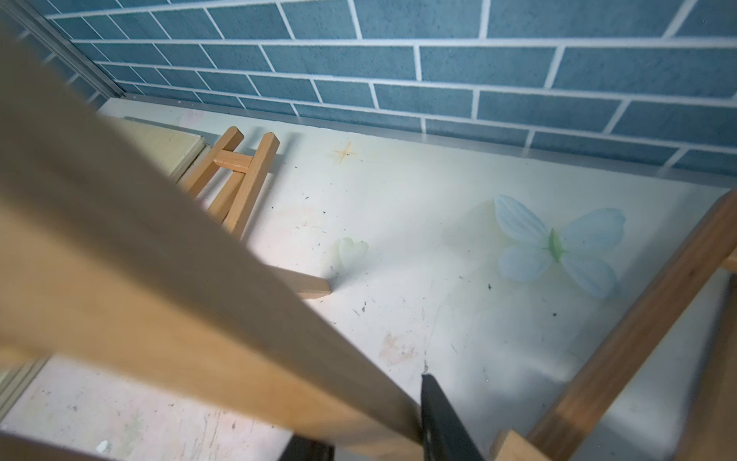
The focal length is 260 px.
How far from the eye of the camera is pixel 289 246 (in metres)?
0.303

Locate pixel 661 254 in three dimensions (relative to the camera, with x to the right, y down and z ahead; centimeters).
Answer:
(23.9, 1.8, 21.1)

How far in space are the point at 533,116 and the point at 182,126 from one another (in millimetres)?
559

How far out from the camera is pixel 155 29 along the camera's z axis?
0.413m

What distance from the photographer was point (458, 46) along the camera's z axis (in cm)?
24.7

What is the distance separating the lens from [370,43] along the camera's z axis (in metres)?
0.287

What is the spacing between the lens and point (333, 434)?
64 millimetres

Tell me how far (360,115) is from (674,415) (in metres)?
0.402

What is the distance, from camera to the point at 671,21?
173 mm

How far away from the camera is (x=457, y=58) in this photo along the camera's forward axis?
255 millimetres

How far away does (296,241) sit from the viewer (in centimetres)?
30.4

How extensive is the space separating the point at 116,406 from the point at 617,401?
439mm

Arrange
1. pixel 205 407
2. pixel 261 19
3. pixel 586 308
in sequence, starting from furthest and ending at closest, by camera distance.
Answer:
pixel 261 19
pixel 205 407
pixel 586 308

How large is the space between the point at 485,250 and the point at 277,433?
236mm

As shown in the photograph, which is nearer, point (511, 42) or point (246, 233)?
point (511, 42)

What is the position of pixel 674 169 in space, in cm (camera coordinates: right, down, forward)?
(28.1, -5.2, 23.9)

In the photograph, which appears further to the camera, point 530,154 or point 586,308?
point 530,154

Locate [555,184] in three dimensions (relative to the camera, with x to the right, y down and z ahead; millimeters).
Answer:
(185, -42, 257)

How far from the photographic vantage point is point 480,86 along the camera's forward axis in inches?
10.45

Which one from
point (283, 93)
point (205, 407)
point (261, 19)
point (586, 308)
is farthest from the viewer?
point (283, 93)

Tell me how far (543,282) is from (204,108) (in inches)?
23.89

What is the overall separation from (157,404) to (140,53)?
0.550 meters

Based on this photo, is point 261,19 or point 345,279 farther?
point 261,19
